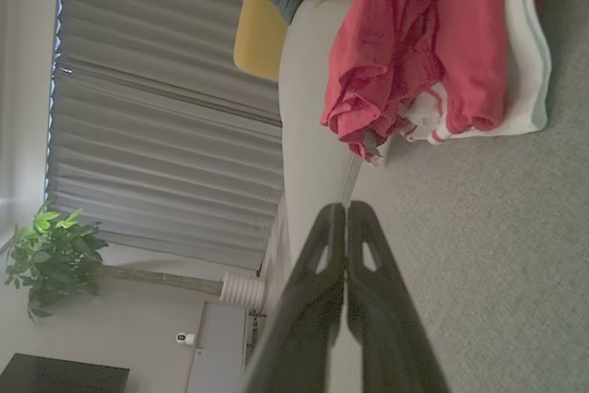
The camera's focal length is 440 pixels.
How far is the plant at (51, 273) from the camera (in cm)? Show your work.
Real size ~ 75.8 cm
Edges: (43, 317), (62, 218)
Apparent size = sqrt((62 - 43)**2 + (317 - 218)**2) = 101 px
Depth = focal length * real size / apparent size = 440 * 75.8 / 101 = 330.2 cm
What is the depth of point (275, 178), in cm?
411.7
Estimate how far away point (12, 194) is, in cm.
385.5
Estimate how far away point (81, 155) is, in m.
3.854
